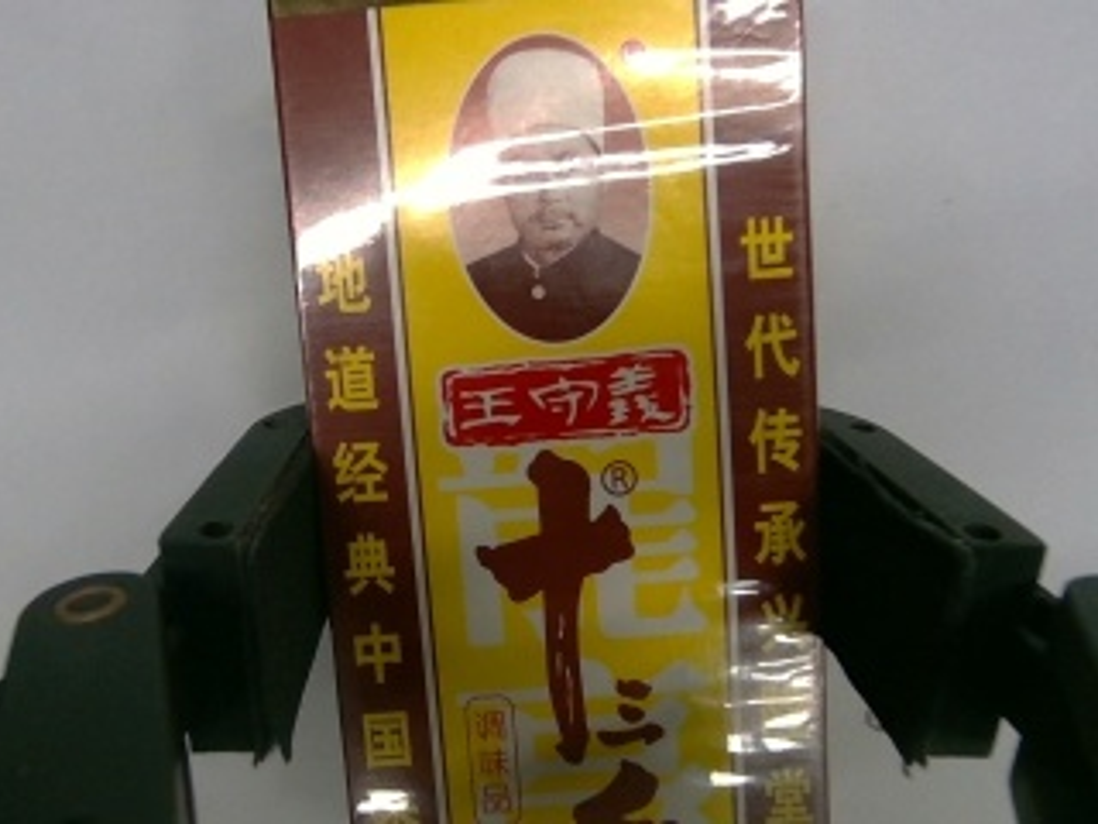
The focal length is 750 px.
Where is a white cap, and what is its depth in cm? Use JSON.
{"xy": [543, 94], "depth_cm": 7.1}
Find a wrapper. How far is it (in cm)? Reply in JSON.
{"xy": [543, 149], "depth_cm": 7.1}
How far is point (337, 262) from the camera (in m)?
0.073
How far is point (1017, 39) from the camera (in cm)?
10.2
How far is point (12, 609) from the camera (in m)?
0.117
